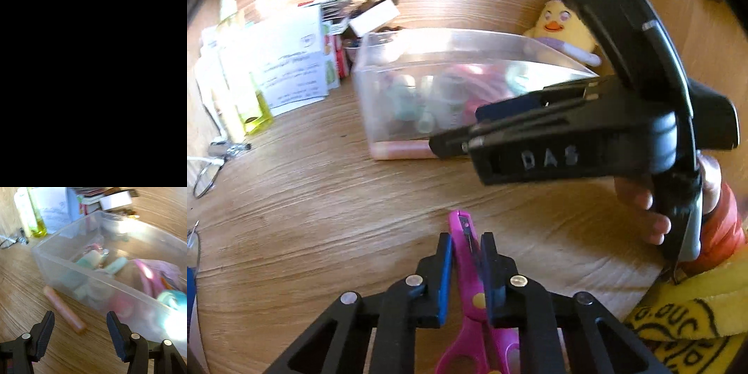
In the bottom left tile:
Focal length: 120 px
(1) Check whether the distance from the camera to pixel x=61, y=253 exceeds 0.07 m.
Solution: Yes.
